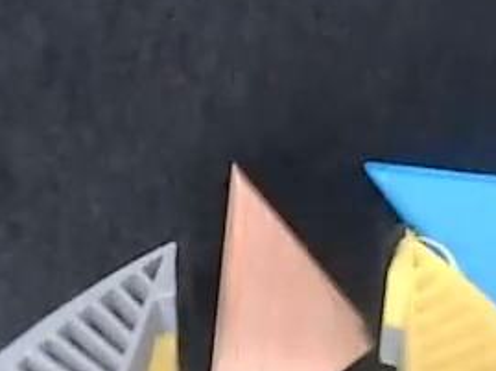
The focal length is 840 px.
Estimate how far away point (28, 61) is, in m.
0.120
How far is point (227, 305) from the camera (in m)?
0.120
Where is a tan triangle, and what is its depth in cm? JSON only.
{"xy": [277, 329], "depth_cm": 11.9}
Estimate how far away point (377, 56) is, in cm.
12.1
